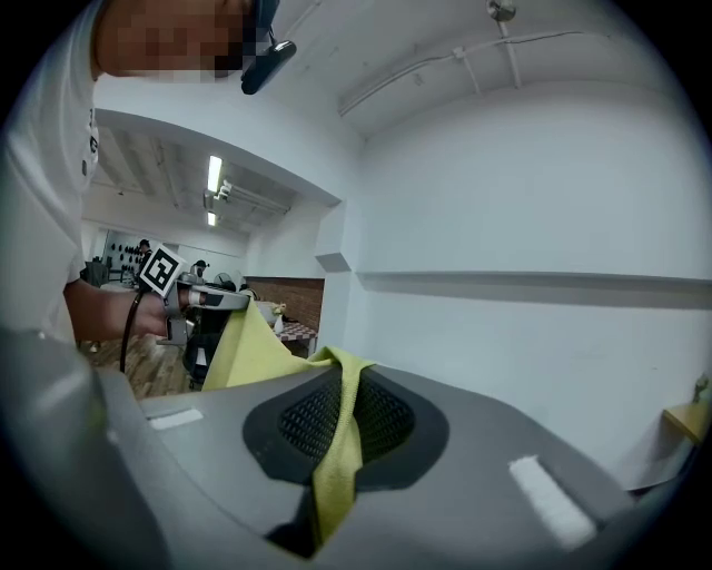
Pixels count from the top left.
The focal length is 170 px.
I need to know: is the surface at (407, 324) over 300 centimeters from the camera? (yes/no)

No

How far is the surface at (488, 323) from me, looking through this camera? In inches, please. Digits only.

33.8

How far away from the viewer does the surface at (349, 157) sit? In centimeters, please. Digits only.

154.7

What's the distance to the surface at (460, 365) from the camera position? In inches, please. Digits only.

36.6

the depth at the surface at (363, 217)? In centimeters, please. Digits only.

153.1

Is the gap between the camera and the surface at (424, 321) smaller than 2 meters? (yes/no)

Yes

